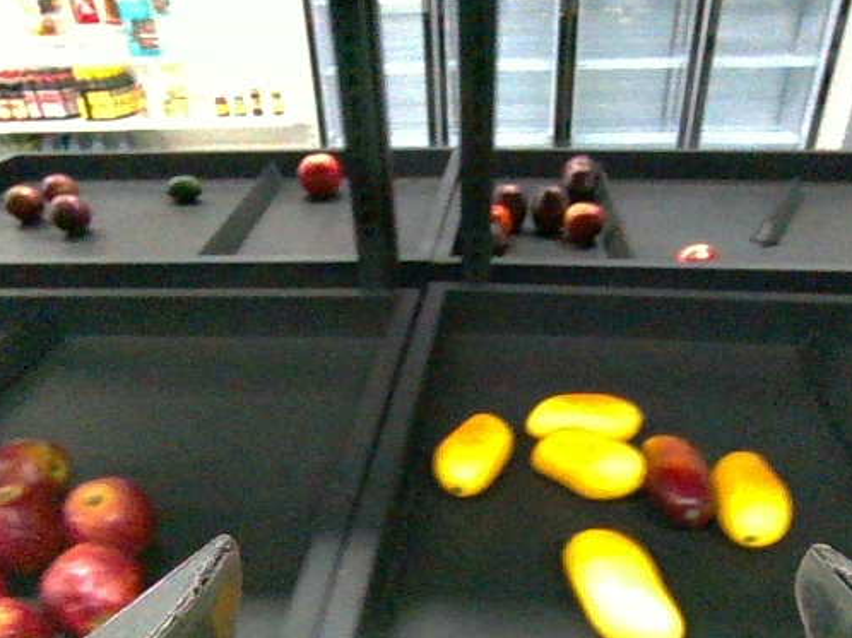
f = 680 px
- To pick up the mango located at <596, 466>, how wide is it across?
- 6.6 centimetres
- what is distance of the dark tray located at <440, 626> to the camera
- 57.4 centimetres
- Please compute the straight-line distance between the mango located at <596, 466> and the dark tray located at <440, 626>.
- 22.4 centimetres
